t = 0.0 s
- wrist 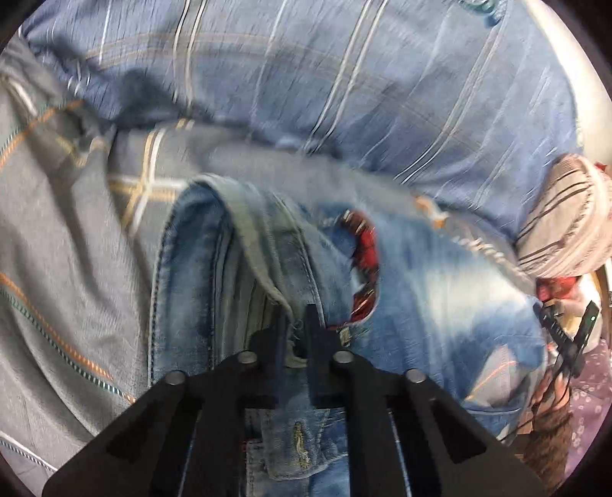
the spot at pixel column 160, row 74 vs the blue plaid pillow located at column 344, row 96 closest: spot at pixel column 160, row 74
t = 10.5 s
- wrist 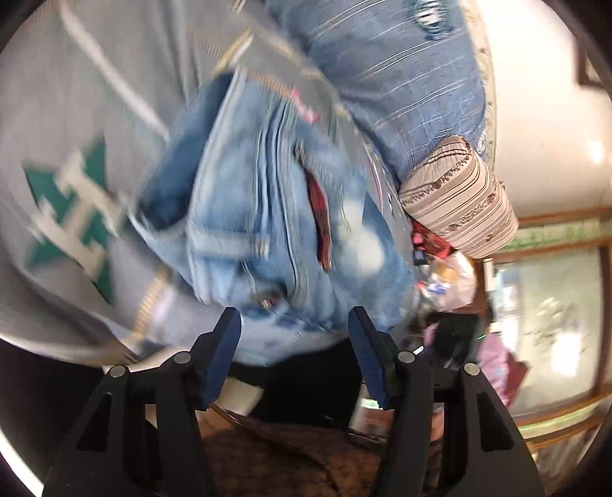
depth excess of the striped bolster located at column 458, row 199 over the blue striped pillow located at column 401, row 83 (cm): 20.1
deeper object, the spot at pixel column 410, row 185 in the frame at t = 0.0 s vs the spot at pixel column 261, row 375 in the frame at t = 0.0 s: spot at pixel column 410, row 185 in the frame at t = 0.0 s
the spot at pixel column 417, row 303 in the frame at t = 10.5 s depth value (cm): 81.0
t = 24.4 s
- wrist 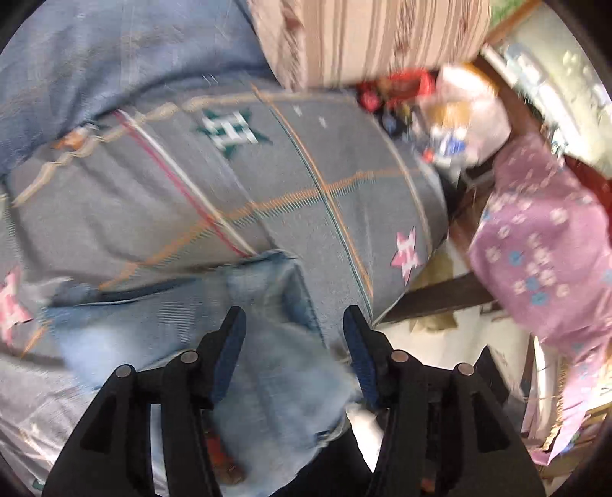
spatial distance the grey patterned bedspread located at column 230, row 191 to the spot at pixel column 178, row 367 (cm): 22.1
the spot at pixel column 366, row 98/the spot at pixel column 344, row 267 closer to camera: spot at pixel column 344, row 267
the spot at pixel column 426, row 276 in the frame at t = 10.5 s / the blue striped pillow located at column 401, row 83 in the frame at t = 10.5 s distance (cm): 68.5
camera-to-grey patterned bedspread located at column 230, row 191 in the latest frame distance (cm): 25.7
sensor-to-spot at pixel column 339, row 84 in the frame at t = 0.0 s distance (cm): 17.3
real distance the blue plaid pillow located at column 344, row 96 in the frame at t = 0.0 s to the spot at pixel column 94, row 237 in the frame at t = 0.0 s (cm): 23.3
